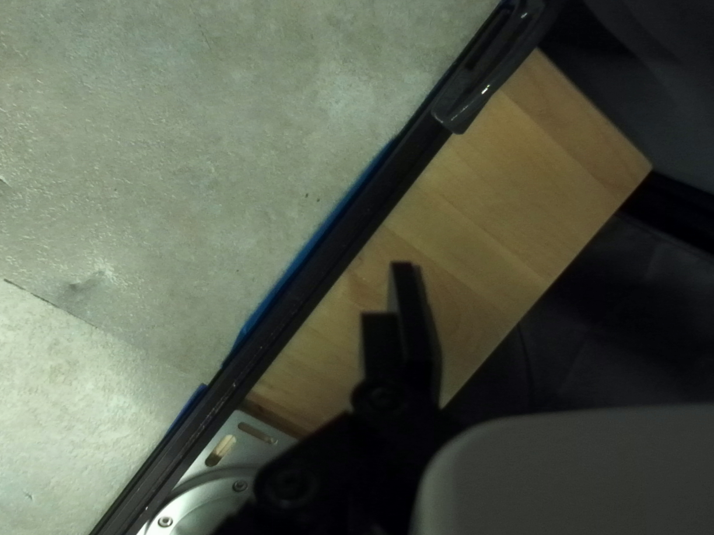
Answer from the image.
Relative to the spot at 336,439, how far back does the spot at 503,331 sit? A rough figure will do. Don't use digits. thirty-three centimetres
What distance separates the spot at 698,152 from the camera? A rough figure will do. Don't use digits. thirty-seven centimetres
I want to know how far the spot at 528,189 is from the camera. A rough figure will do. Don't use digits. forty centimetres
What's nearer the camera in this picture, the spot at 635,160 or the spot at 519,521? the spot at 519,521
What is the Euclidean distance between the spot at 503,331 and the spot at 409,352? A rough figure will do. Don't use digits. thirty-four centimetres
